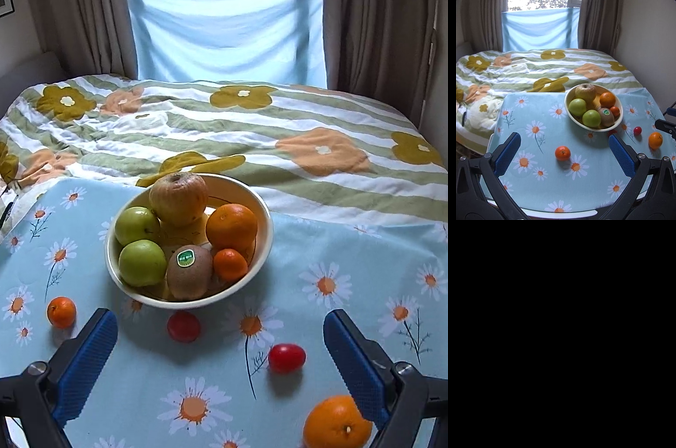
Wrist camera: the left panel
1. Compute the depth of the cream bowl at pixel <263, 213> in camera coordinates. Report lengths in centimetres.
About 31.4 cm
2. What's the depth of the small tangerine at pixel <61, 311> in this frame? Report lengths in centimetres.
About 25.1 cm
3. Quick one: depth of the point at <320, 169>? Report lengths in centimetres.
About 68.5 cm
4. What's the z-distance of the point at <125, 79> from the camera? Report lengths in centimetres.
About 136.0 cm
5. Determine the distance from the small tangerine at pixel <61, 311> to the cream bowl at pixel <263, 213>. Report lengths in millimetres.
About 264 mm
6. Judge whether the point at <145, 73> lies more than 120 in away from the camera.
No
